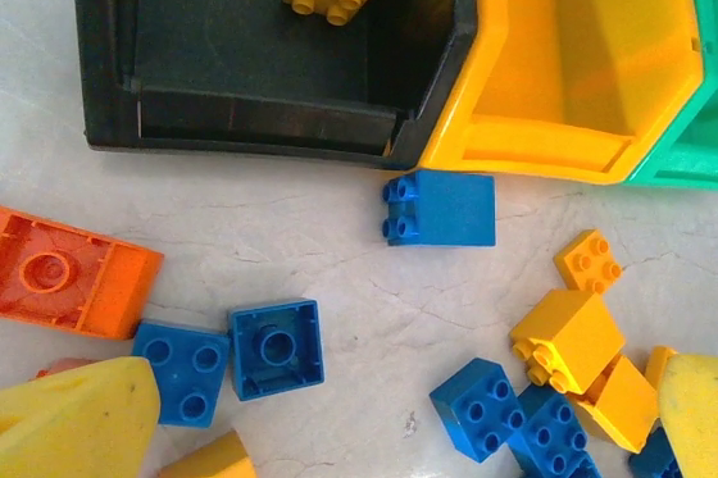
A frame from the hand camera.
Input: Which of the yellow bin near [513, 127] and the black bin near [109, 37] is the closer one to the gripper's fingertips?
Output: black bin
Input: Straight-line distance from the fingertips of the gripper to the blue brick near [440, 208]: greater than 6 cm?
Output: Yes.
